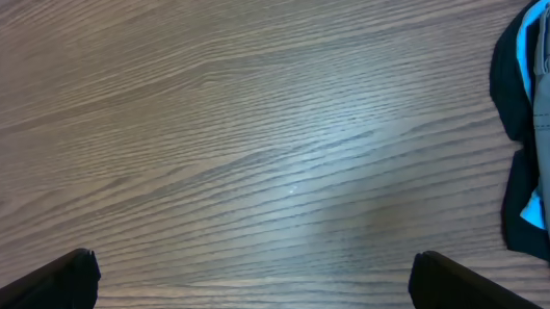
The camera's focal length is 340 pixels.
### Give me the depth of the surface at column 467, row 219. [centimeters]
29 centimetres

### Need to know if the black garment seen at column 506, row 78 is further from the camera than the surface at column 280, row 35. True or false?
false

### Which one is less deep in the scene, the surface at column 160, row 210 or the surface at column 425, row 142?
the surface at column 425, row 142

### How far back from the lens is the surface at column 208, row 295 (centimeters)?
34 centimetres

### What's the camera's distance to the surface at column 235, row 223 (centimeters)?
33 centimetres

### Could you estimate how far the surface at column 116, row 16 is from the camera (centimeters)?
38 centimetres

